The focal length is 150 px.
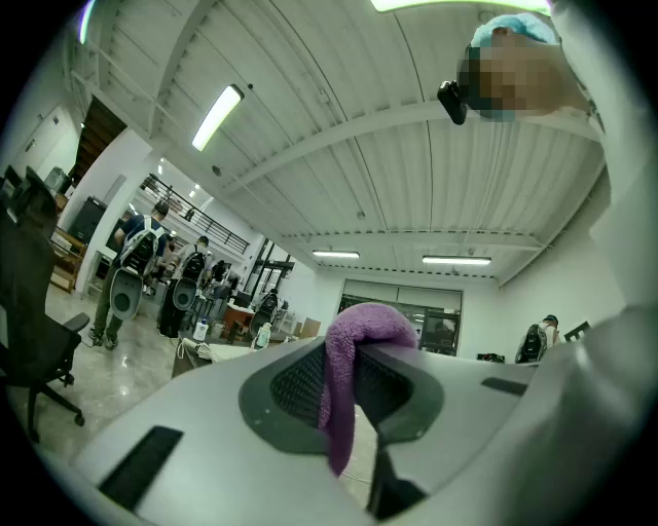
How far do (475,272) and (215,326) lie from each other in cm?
610.1

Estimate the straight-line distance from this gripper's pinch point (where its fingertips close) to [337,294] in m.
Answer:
4.959

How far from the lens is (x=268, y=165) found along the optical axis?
5.766ft

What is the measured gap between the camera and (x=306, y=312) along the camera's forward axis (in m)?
5.088

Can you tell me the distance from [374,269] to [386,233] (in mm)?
2092

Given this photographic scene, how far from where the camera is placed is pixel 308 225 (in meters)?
3.319

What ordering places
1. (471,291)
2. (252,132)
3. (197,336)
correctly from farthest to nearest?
(471,291), (252,132), (197,336)

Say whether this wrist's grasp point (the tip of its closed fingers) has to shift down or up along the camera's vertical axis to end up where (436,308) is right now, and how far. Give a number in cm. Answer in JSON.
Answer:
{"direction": "down", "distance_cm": 125.4}

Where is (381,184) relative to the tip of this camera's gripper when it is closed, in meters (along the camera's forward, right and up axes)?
(1.730, 0.644, 1.054)

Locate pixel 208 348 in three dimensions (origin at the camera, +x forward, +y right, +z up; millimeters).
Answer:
(658, -683, -485)

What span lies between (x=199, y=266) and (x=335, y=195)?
2.385 meters

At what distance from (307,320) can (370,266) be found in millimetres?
2641

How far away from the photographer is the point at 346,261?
4711mm

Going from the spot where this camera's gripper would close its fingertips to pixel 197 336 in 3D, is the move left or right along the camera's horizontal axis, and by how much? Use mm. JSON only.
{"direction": "left", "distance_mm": 901}

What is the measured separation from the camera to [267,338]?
1284 mm

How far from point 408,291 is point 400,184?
3.361m

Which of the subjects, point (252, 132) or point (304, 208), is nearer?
point (252, 132)

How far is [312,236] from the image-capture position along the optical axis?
370.6 cm

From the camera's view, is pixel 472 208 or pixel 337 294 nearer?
pixel 472 208

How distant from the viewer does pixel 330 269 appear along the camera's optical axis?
5412 millimetres

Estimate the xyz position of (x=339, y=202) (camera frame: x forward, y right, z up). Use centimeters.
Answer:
(239.8, 13.2, 94.2)

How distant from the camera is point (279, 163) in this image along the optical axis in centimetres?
170.1

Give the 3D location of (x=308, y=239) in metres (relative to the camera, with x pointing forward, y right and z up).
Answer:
(3.788, -0.558, 0.535)

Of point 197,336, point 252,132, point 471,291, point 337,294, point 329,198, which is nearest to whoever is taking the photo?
point 197,336

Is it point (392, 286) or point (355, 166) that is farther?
point (392, 286)

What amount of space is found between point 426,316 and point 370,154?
163.27 inches

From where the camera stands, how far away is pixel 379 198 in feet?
6.819
